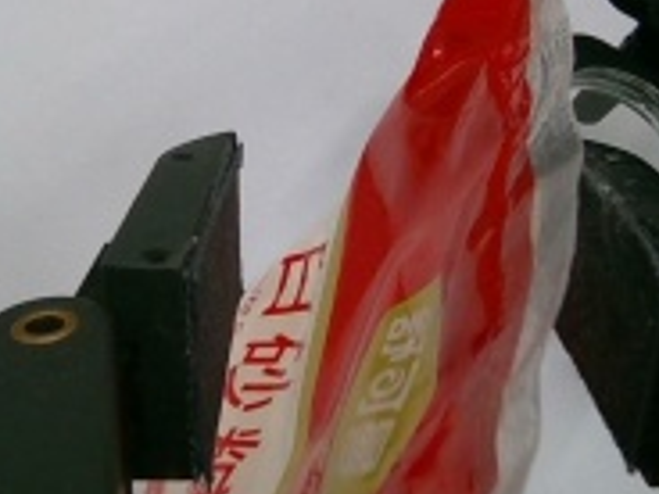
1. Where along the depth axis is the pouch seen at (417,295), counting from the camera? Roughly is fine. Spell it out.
Four inches
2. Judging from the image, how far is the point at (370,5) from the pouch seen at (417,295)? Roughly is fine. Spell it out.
Thirteen inches
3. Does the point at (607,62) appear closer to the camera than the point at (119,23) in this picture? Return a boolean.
True
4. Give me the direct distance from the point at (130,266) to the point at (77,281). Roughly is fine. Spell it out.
Nine inches
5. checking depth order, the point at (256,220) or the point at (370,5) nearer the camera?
The point at (256,220)
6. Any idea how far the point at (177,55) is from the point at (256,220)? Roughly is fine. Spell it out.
Four inches
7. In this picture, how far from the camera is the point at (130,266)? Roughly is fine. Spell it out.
Three inches
